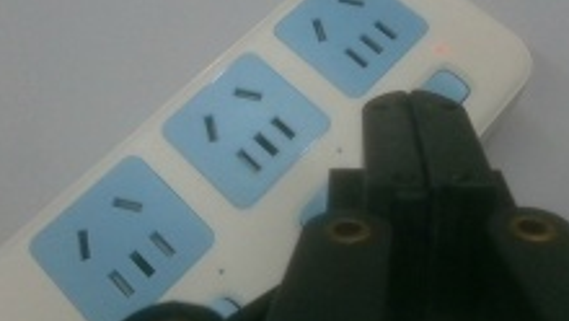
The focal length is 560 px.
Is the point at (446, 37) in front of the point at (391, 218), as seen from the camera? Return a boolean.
false
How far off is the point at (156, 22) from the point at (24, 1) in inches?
about 2.0in
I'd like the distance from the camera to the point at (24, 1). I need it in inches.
about 8.4in
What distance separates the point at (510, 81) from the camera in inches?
about 6.0in
